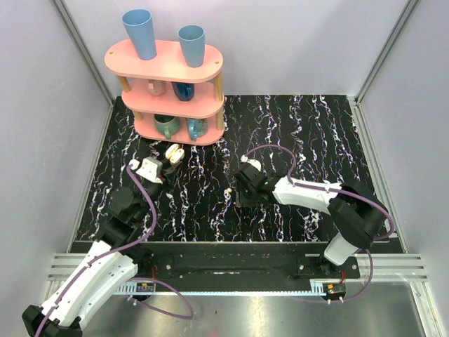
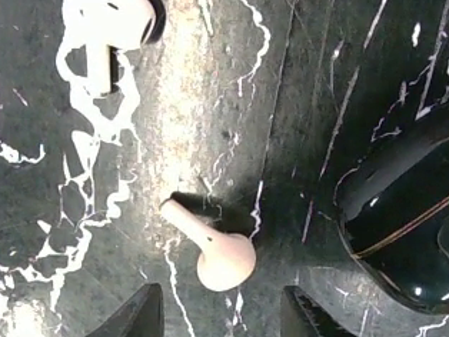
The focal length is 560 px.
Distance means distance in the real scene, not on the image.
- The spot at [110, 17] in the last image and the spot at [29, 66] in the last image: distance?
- roughly 3.9 centimetres
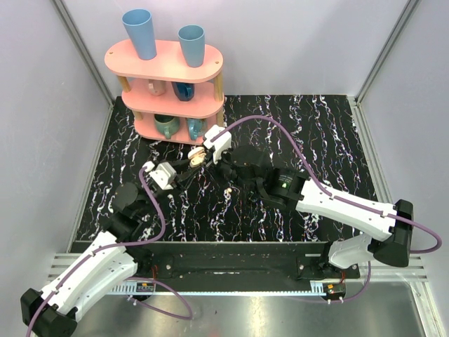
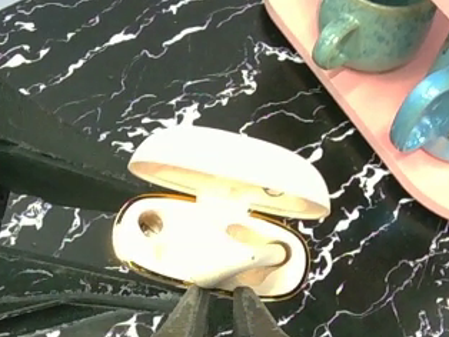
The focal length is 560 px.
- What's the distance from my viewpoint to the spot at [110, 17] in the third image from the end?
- I'd estimate 14.2 centimetres.
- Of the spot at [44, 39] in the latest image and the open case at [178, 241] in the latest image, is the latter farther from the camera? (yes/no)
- No
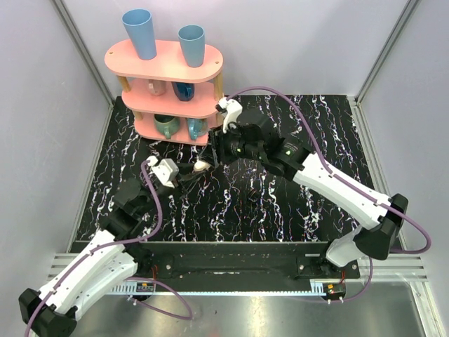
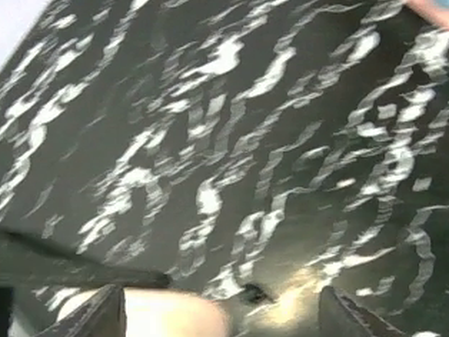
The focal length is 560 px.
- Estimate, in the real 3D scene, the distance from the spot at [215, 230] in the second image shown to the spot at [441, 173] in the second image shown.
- I get 6.7 centimetres.
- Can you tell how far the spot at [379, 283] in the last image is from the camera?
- The spot at [379, 283] in the last image sits about 42.6 centimetres away.
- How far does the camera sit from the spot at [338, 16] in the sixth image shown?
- I'd estimate 51.2 centimetres.
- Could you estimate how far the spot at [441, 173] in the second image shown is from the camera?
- Roughly 12.3 centimetres from the viewpoint.
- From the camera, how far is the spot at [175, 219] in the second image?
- Depth: 16.5 centimetres.
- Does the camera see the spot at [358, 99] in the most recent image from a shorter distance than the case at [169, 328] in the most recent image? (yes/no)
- No
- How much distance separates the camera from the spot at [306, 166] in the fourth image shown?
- 14.3 centimetres from the camera.
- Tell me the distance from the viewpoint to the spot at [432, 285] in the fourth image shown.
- Maybe 47.4 centimetres.
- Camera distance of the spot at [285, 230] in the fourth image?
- 15.1 centimetres or so.
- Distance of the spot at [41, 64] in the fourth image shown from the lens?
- Around 58.5 centimetres.
